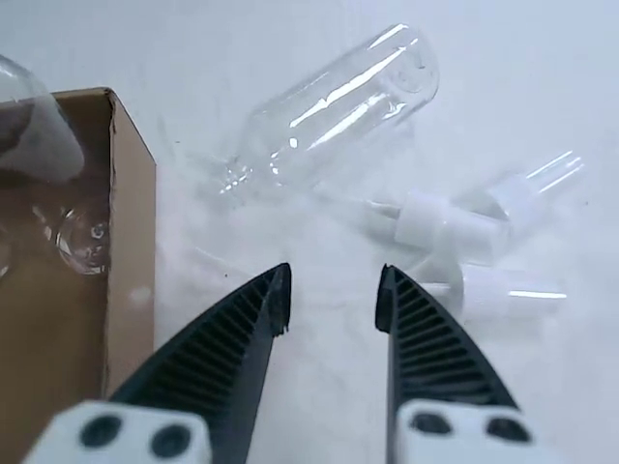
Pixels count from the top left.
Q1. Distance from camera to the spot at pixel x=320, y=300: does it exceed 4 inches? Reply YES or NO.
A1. YES

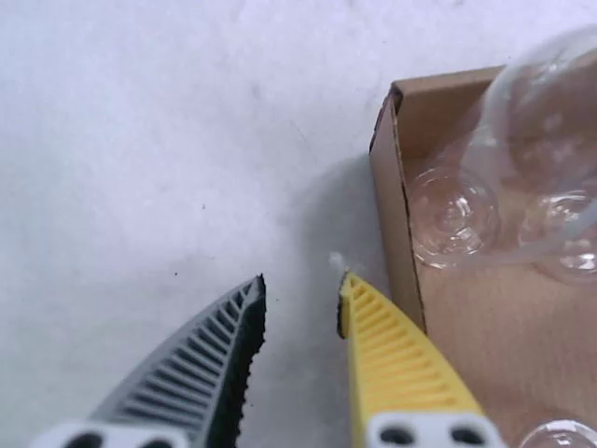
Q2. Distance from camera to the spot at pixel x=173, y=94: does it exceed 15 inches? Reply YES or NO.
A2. NO

